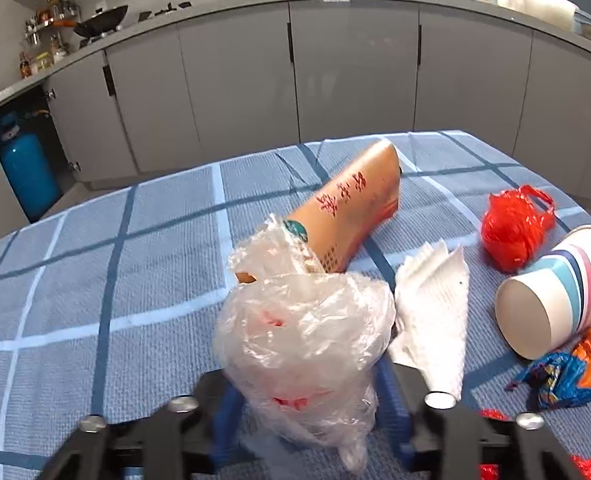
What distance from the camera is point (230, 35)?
0.941 m

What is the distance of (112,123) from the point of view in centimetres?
122.8

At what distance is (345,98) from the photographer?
103.5 centimetres

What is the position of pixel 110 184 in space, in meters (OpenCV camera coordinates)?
(-0.992, -0.312, 1.479)

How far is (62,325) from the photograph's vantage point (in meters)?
0.196

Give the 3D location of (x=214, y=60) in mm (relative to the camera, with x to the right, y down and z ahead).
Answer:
(-302, -670, 1013)

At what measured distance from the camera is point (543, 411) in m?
0.116

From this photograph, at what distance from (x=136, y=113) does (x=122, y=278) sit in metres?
1.263

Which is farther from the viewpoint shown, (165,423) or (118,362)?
(118,362)

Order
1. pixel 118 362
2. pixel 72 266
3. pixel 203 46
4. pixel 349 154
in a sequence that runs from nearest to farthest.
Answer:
pixel 118 362 → pixel 72 266 → pixel 349 154 → pixel 203 46

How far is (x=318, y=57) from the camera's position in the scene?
0.955 m

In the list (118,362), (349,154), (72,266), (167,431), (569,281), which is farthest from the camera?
(349,154)

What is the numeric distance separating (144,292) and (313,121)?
1.038 metres

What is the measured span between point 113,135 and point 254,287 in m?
1.546

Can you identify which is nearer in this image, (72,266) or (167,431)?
(167,431)

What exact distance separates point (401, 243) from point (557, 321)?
13.3 cm

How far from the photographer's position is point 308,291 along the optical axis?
9.5 centimetres

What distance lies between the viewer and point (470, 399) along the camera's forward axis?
0.135 metres

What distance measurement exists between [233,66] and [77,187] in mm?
1154

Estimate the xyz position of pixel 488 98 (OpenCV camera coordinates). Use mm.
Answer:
(677, -522, 895)

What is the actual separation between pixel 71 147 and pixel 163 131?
65.0 centimetres

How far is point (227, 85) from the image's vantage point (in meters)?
1.072

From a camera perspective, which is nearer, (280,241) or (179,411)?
(179,411)
